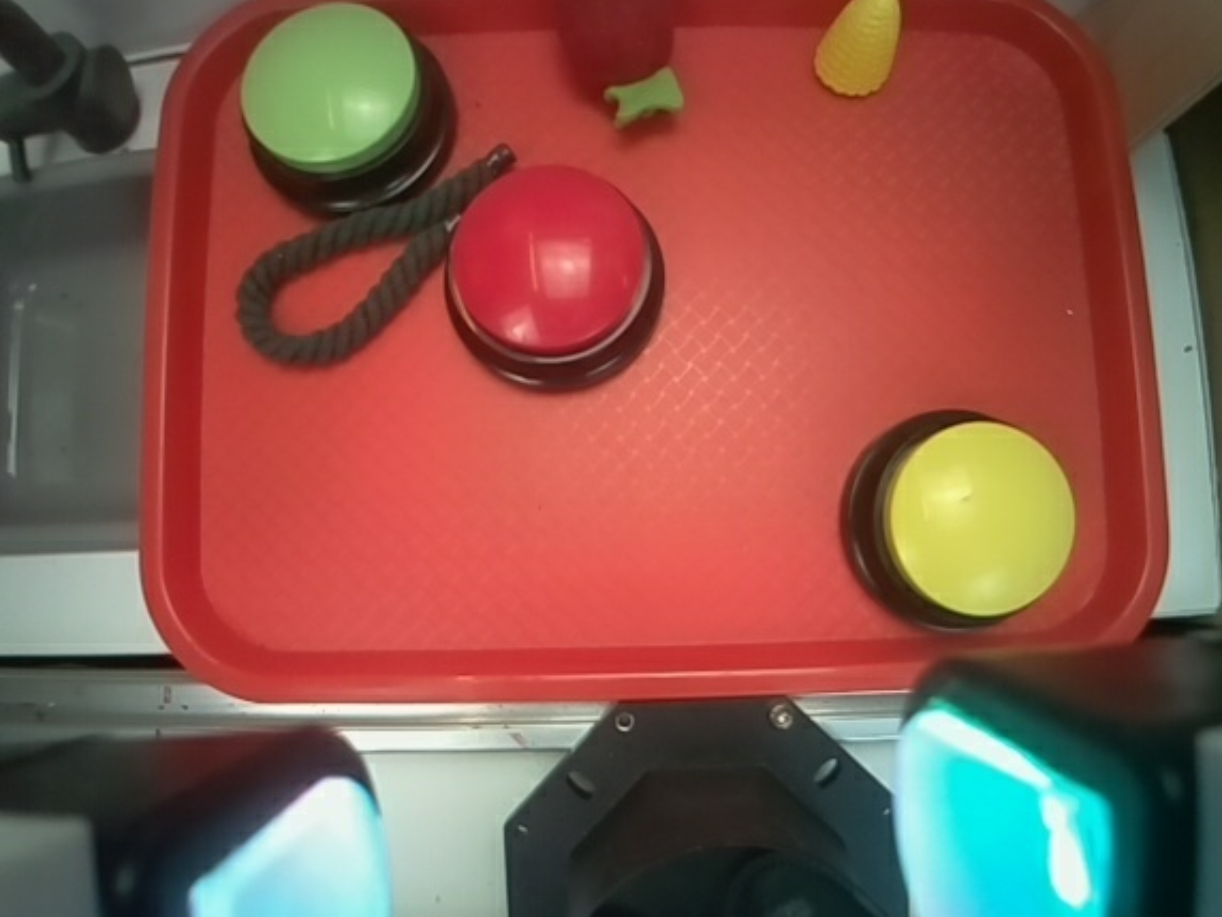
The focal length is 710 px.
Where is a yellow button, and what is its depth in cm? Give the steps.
Pixel: (979, 522)
Edge pixels: (938, 435), (1023, 605)
Size in the image = sqrt((1023 - 938)^2 + (605 - 435)^2) = 190 px
Real size: about 6.9 cm
Depth = focal length * real size / size in the image = 710 * 6.9 / 190 = 25.8 cm
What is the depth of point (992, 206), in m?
0.295
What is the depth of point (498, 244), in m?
0.253
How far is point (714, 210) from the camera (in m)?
0.293
